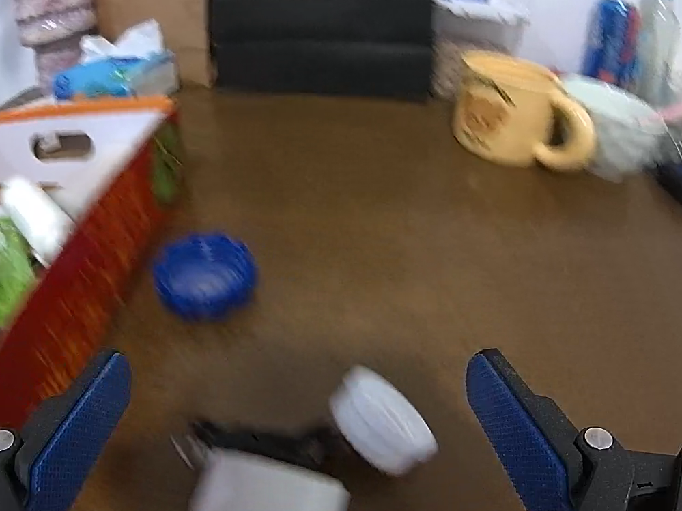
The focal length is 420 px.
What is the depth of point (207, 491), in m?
0.106
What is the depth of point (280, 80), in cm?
46.7
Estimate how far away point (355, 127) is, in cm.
39.7
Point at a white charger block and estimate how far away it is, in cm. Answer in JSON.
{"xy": [269, 504], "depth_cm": 9.9}
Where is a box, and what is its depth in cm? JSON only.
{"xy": [60, 305], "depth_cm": 15.4}
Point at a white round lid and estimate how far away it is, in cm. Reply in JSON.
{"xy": [381, 417], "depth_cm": 13.1}
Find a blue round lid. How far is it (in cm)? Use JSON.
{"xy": [204, 275], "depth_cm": 22.1}
